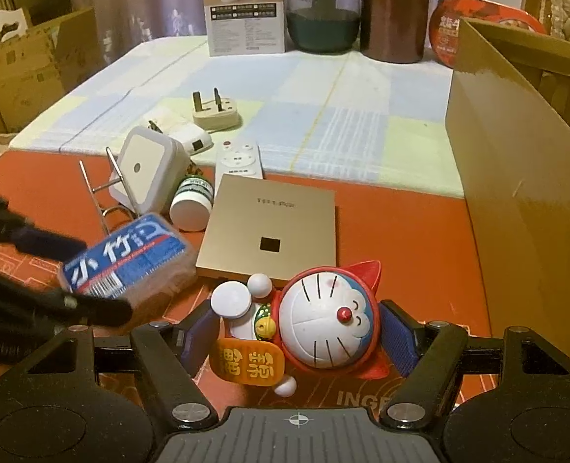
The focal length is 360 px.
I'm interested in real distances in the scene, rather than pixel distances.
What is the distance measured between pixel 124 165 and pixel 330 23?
42.5cm

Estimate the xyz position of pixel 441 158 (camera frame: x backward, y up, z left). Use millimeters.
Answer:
(-335, 71, -153)

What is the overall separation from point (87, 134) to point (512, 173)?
45.7 centimetres

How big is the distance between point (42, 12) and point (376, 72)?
1.839 m

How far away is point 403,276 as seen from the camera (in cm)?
23.7

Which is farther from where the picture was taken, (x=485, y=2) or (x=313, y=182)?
(x=485, y=2)

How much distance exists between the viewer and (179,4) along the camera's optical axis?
140.3 centimetres

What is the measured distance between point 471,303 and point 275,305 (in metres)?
0.150

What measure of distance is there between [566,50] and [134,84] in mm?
594

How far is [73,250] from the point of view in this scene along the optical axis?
0.217 meters

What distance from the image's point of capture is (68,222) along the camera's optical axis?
292 millimetres

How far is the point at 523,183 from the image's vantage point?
16.4 centimetres

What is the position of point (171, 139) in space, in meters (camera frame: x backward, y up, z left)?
(-0.269, 0.071, 0.088)

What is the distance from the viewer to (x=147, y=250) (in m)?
0.220

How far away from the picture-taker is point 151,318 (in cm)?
21.8

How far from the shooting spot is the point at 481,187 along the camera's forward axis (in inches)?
9.40

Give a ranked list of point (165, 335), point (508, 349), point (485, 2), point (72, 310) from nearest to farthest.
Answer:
point (508, 349), point (165, 335), point (72, 310), point (485, 2)

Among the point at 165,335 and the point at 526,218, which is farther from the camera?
the point at 526,218

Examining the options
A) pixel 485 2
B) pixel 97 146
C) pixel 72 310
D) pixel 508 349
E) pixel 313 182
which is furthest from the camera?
pixel 485 2

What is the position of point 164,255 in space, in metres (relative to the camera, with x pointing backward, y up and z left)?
(-0.217, -0.015, 0.074)

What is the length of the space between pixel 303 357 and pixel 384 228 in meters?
0.171

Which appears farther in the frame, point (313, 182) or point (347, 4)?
point (347, 4)

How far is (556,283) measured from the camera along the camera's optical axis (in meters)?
0.124
